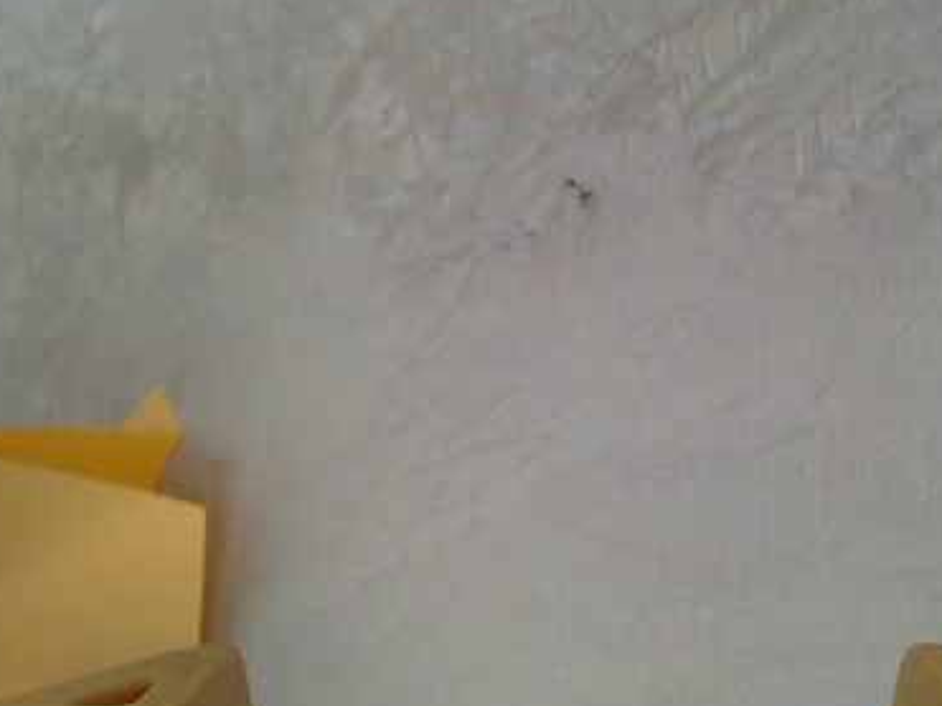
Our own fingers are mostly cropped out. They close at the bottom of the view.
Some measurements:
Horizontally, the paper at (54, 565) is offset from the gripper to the left.
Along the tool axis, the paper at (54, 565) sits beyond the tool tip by 15.9 centimeters.
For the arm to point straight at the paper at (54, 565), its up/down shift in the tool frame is 12.0 centimeters down.
